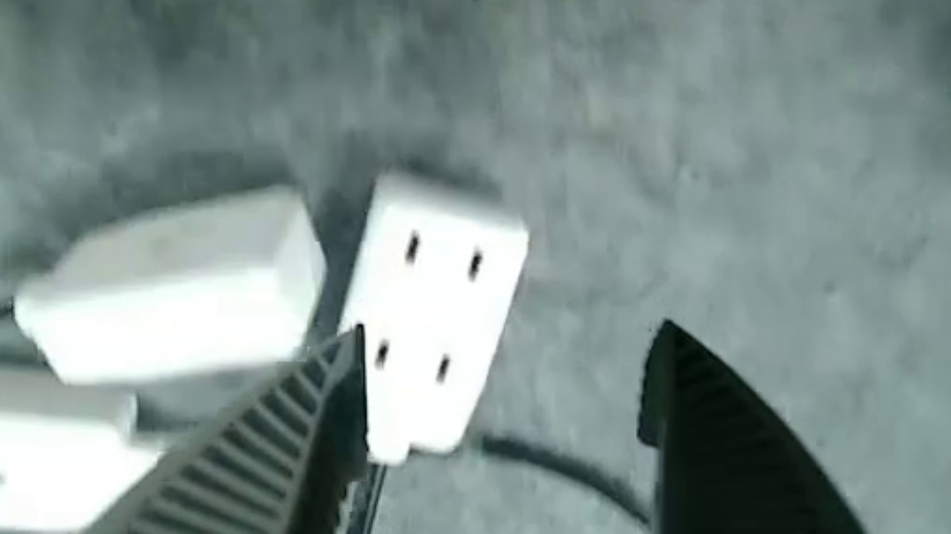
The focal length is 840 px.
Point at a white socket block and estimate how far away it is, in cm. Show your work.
Pixel: (429, 313)
Edges: (345, 307), (496, 345)
Apparent span = sqrt((496 - 345)^2 + (345 - 307)^2) = 156 px
Actual span: about 3.0 cm
Depth = focal length * actual span / apparent span = 840 * 3.0 / 156 = 16.2 cm
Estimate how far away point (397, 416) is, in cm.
16.7
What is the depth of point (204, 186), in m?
0.173
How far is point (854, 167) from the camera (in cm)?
17.4
